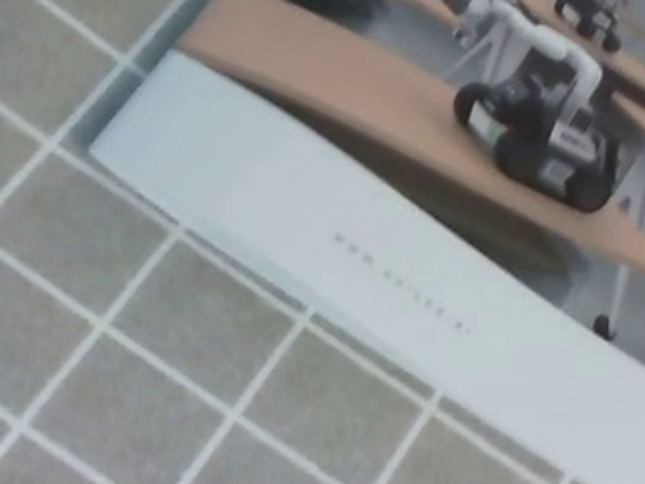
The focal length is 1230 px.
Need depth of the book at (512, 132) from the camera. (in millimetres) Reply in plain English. The book at (512, 132) sits 410 mm from the camera.
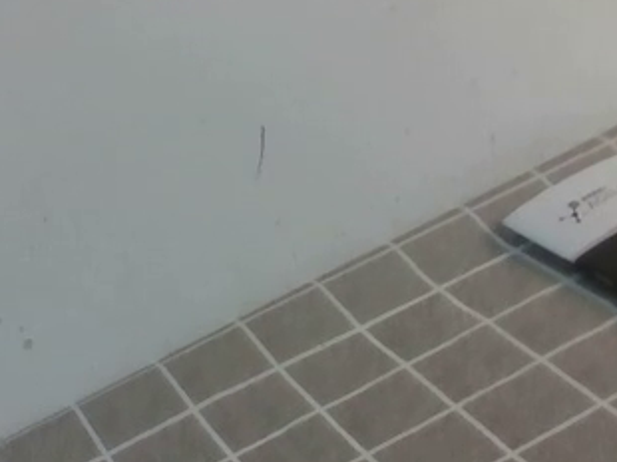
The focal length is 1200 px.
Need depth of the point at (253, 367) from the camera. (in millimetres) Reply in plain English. The point at (253, 367) sits 629 mm from the camera.
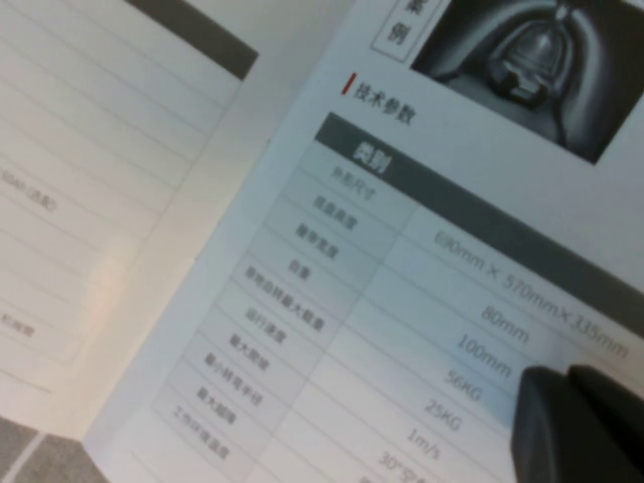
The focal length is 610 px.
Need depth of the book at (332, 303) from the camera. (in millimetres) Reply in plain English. The book at (332, 303) sits 131 mm from the camera.
